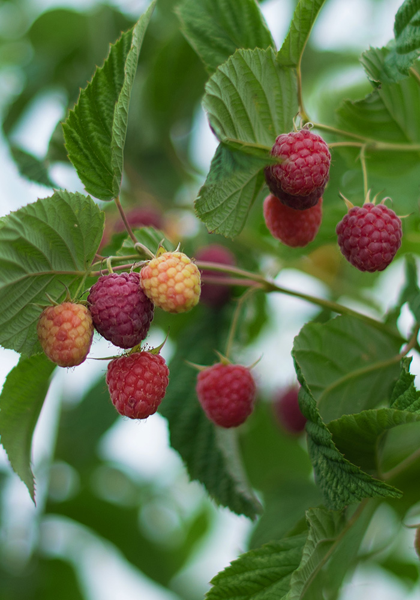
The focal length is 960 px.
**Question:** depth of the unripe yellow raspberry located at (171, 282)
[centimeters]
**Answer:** 26.3 cm.

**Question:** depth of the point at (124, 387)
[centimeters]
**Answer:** 27.6 cm.

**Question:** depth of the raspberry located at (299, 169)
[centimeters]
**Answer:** 26.6 cm.

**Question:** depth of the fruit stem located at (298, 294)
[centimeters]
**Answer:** 33.2 cm.

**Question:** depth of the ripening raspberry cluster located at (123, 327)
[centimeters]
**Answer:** 26.7 cm.

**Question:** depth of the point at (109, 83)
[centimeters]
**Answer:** 28.5 cm.

